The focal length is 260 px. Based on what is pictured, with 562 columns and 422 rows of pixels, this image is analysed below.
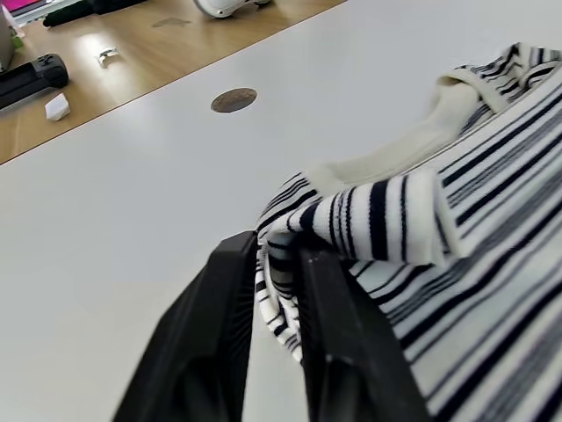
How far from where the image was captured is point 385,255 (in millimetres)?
91

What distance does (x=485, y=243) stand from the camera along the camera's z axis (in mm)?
113

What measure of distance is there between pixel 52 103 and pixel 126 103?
0.127 metres

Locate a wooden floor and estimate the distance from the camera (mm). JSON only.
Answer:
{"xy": [133, 53], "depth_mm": 467}

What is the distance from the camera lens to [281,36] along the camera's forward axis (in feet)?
1.248

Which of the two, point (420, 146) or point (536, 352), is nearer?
point (536, 352)

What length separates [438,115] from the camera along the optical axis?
18.4 centimetres

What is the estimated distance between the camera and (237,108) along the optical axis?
0.267m

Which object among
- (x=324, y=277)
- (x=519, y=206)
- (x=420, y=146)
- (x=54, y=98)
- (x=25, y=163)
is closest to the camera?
(x=324, y=277)

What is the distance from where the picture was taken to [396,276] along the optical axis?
0.339 feet

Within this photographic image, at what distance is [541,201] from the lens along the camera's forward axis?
12.4cm

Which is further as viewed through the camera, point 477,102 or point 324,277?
point 477,102

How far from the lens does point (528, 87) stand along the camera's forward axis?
7.38 inches

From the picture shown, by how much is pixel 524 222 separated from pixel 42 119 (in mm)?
500

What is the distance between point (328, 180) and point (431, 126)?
86 mm

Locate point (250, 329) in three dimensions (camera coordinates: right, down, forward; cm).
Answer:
(-0.9, 2.8, 7.2)

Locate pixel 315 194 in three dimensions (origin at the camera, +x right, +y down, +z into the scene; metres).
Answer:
(0.018, -0.017, 0.144)

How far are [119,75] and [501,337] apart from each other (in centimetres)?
52.2
